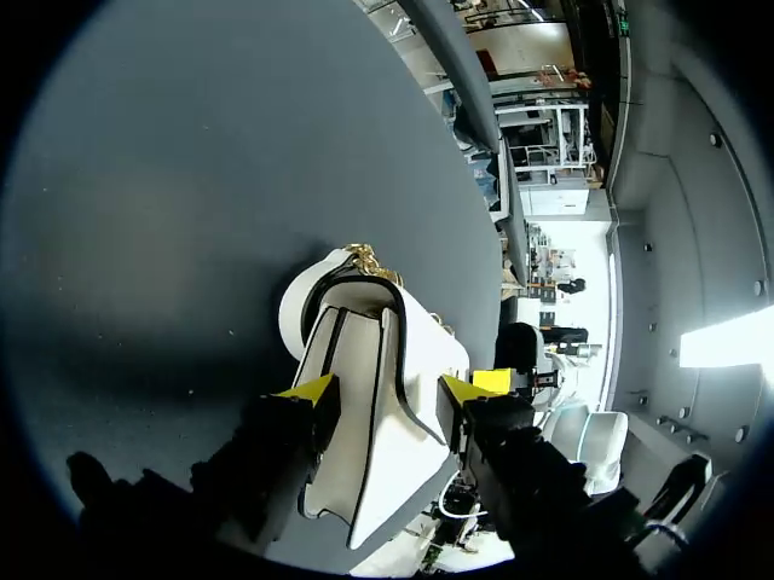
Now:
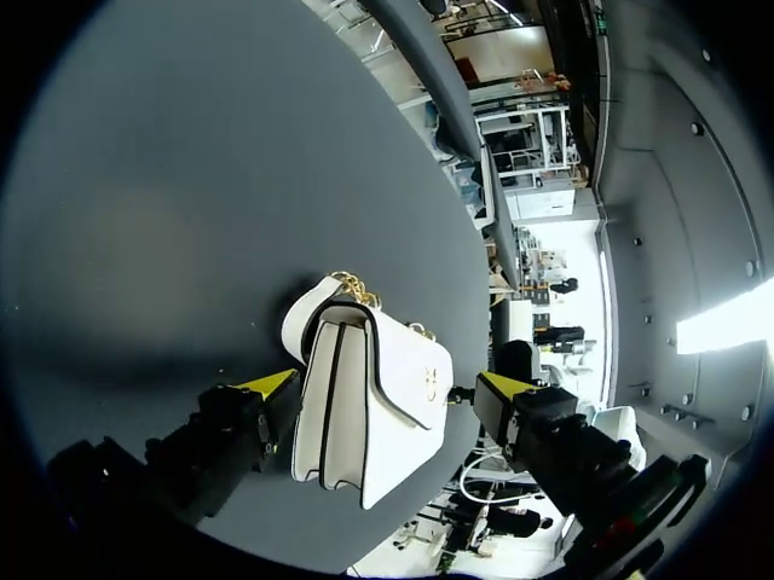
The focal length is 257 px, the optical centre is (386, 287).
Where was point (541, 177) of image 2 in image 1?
[555, 174]
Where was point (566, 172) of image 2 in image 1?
[581, 171]
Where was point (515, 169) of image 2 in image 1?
[530, 165]
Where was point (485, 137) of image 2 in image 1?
[502, 130]
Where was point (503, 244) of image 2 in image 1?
[515, 239]
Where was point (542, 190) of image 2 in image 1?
[556, 187]
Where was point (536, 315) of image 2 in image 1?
[541, 314]
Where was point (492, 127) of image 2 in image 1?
[510, 120]
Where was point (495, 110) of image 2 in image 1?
[513, 103]
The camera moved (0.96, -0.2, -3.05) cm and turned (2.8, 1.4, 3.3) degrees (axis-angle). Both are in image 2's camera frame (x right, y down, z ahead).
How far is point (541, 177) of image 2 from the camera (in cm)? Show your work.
Same point in image 1: (555, 174)
Lens distortion: too large to triangulate
Depth by eye ≈ 375.6 cm
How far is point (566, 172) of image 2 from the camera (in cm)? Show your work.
Same point in image 1: (581, 171)
Lens distortion: too large to triangulate
Depth by eye ≈ 360.0 cm
